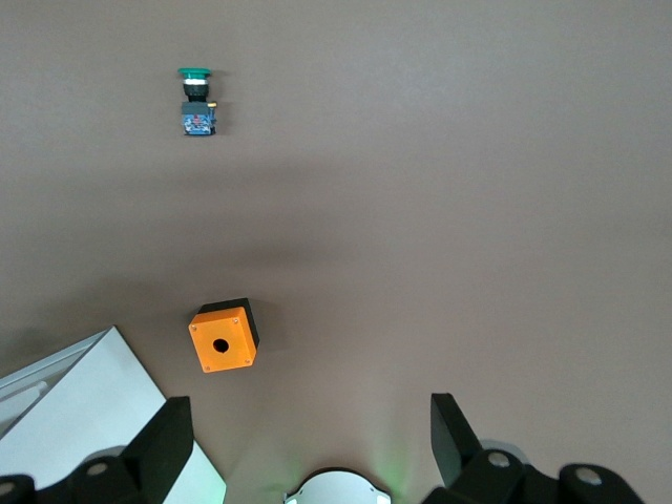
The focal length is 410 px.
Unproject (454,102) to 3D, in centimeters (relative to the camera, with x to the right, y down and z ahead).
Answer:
(14.8, -19.4, 51.9)

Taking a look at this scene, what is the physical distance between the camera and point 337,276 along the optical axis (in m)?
0.59

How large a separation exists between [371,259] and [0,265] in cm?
53.6

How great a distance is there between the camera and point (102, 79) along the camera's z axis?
505mm

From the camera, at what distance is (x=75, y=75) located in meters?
0.50

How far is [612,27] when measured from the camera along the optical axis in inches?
19.36

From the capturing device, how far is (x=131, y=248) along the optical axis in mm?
577

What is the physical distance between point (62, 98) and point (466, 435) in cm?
60.8

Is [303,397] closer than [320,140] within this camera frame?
No

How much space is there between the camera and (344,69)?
1.658 feet

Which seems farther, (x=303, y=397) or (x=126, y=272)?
(x=303, y=397)

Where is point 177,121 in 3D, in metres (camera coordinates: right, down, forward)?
(-0.208, -0.171, 0.523)

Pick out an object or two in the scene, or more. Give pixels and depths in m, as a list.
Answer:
- green-capped button (195, 100): 0.497 m

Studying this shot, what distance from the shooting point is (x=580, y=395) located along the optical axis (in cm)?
66.6

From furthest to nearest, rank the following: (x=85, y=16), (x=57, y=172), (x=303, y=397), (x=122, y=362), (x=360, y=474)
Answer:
(x=360, y=474) → (x=303, y=397) → (x=122, y=362) → (x=57, y=172) → (x=85, y=16)

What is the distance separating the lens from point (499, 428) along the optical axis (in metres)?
0.69

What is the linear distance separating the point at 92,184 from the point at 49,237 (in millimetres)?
107

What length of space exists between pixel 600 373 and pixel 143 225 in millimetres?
741
